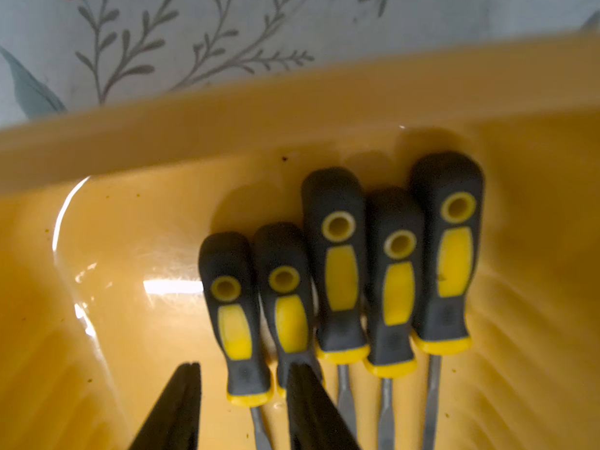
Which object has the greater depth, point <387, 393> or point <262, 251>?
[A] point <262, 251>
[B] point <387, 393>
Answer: [B] point <387, 393>
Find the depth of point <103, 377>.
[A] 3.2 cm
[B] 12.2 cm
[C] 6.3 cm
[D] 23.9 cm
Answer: [B] 12.2 cm
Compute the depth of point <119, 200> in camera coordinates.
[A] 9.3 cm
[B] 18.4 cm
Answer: [A] 9.3 cm
